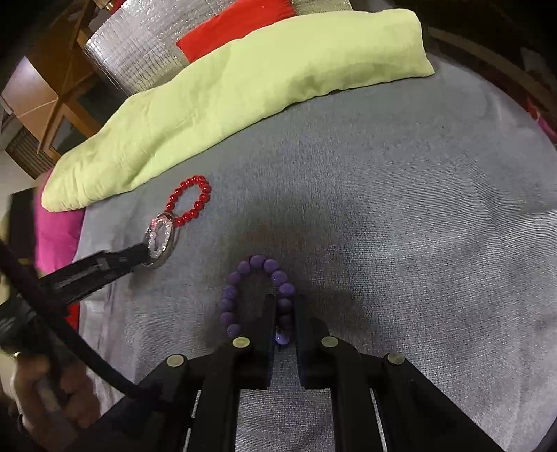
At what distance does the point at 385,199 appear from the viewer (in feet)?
0.439

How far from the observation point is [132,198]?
31.1cm

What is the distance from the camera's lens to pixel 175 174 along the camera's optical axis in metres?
0.268

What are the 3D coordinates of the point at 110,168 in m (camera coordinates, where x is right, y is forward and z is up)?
(-0.311, 0.278, 0.141)

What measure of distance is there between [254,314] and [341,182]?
114mm

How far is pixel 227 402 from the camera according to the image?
45 millimetres

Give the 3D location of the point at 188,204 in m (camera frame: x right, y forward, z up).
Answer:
(-0.102, 0.215, 0.044)

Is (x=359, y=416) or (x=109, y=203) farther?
(x=109, y=203)

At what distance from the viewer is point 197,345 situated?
5.49 inches

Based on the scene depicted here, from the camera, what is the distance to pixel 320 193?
0.155 metres

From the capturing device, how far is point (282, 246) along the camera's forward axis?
14.9 cm

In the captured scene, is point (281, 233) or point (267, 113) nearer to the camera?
point (281, 233)

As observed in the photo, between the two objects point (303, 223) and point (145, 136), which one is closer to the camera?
point (303, 223)

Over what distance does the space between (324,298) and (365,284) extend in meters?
0.025

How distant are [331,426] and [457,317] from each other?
9.4 centimetres

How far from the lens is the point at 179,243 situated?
0.193 m

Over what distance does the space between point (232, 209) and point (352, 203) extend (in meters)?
0.101

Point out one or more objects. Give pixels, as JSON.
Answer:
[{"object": "bangle", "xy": [160, 240]}, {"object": "purple bead bracelet", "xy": [244, 269]}]
